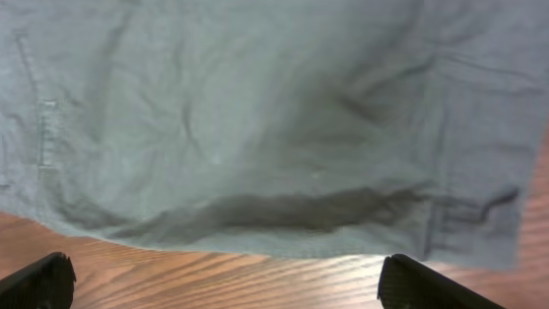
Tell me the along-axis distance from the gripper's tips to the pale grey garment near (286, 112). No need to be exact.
18 centimetres or so.

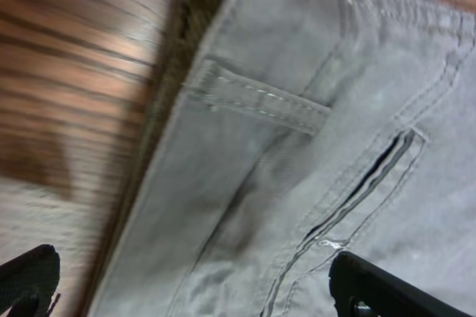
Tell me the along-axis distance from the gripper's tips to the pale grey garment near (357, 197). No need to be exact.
4 centimetres or so.

